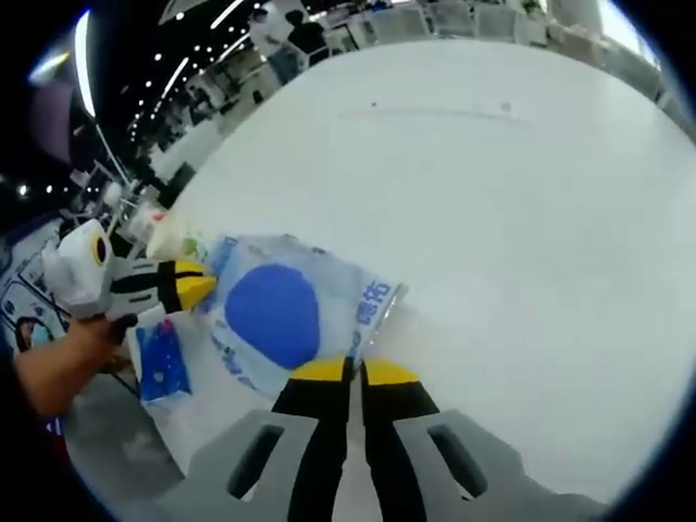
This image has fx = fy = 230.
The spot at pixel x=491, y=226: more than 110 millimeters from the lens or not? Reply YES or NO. YES
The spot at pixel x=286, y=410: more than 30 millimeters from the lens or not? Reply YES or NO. YES
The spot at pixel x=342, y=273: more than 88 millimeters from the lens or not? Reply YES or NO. YES
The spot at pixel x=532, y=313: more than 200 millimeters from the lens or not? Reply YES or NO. NO
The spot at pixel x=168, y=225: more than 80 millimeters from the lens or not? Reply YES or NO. YES
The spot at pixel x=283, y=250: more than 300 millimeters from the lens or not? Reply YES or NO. NO
